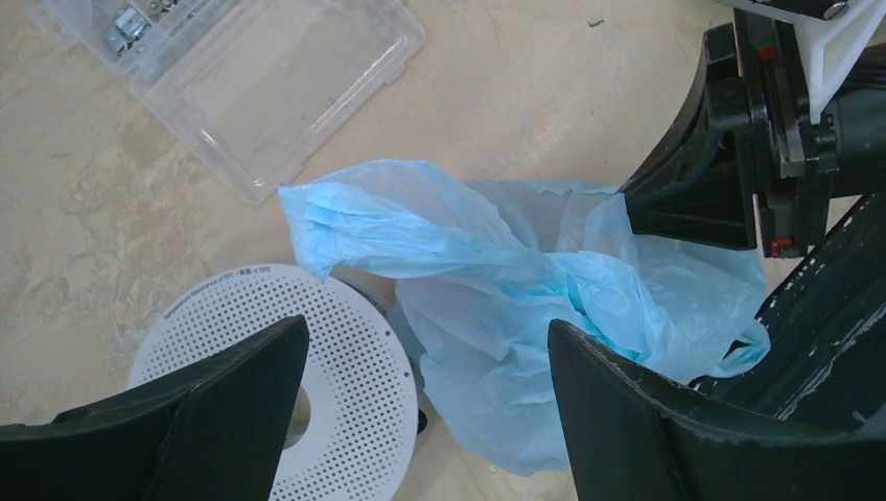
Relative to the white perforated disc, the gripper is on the right.
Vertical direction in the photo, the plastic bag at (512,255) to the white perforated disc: down.
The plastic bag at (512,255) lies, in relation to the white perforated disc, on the right side of it in the image.
